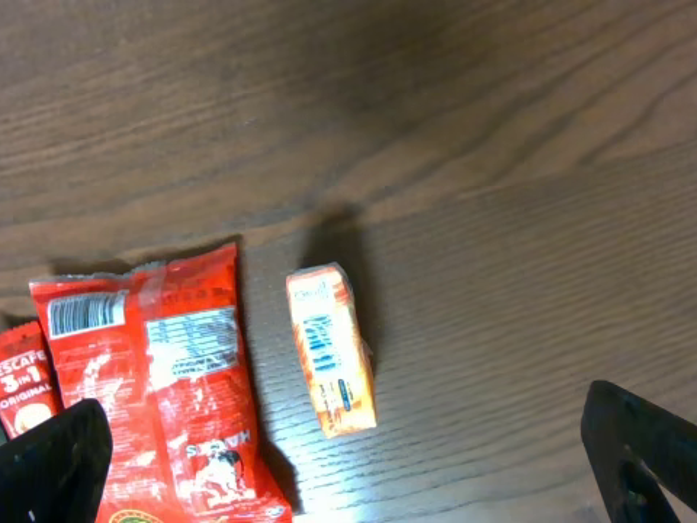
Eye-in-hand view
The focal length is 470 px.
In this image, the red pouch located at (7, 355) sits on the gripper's left.
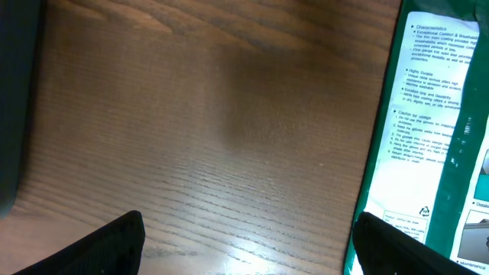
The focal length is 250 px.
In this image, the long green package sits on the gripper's right.
